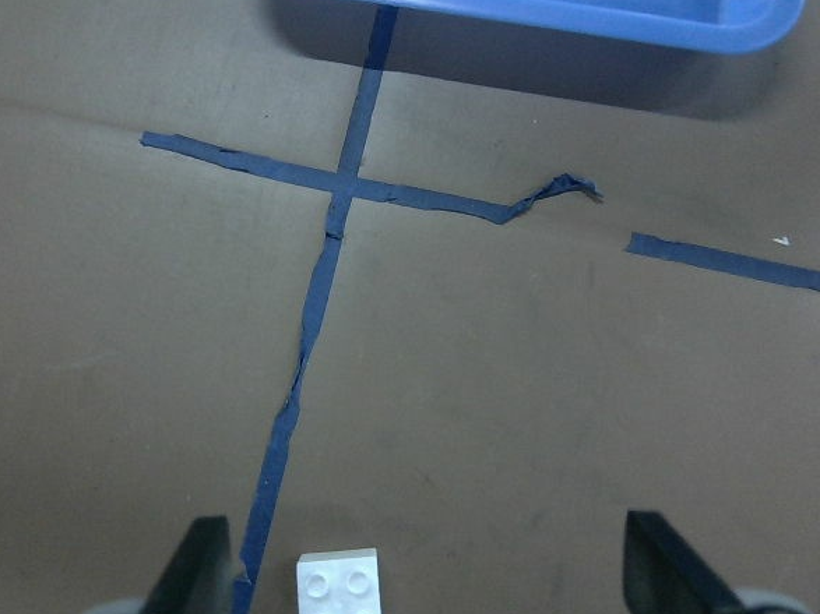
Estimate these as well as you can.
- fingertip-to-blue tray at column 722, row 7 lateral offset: 16.0 cm right
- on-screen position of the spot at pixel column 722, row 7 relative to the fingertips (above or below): above
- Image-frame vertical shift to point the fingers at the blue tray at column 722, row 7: up
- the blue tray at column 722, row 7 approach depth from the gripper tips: 18.3 cm
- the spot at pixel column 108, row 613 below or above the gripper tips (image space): below
